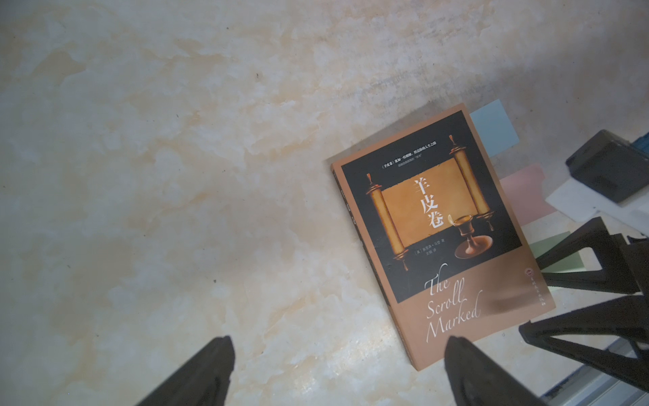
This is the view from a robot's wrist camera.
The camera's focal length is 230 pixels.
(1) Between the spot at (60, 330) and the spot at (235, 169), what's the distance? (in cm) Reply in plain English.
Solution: It comes to 18.4 cm.
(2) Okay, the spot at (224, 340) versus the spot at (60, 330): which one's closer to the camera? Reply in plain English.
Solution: It looks like the spot at (224, 340) is nearer.
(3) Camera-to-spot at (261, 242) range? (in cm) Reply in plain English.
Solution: 21.5 cm.
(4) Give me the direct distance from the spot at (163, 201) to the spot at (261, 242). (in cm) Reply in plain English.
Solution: Straight line: 9.5 cm.
